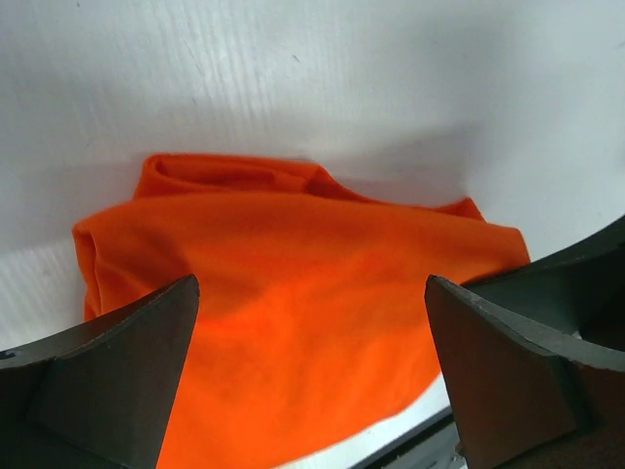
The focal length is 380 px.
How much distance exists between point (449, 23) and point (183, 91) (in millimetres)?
144

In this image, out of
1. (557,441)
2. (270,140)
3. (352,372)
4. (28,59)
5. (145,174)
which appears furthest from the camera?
(352,372)

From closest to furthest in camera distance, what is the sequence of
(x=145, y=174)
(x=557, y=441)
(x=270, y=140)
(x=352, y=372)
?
(x=557, y=441) < (x=145, y=174) < (x=270, y=140) < (x=352, y=372)

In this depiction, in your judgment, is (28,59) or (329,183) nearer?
(28,59)

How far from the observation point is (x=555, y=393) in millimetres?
69

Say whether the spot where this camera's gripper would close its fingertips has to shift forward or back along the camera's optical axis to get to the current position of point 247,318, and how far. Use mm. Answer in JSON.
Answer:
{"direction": "forward", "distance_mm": 49}

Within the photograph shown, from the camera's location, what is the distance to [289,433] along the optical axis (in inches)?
10.23

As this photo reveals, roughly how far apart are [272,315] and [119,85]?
0.128 meters

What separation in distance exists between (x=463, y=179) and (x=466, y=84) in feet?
0.209

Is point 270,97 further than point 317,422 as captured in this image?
No

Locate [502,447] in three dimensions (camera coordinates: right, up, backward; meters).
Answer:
(0.044, -0.049, -0.089)

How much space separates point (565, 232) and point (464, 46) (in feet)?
0.832

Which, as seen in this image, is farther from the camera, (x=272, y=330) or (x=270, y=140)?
(x=272, y=330)

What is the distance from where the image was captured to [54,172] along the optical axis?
0.148 meters

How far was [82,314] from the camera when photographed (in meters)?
0.179

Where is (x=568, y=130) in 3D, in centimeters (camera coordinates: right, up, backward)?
(20.3, 8.8, -30.1)

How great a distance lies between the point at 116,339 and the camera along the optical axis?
0.292 feet

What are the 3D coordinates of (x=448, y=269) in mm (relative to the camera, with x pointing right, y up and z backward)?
(78, -16, -222)

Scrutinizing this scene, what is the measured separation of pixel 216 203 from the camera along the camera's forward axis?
0.547 ft

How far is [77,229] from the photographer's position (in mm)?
151

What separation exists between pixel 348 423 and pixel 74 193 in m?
0.238

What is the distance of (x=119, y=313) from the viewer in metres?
0.104

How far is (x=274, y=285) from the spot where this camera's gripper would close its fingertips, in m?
0.051

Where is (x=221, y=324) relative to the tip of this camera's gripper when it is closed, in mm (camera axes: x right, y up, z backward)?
(-45, -25, -44)

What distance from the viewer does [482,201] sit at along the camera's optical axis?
286 millimetres

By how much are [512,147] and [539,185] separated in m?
0.064

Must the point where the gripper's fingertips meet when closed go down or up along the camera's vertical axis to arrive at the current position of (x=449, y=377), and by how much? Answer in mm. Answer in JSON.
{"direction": "down", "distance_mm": 27}
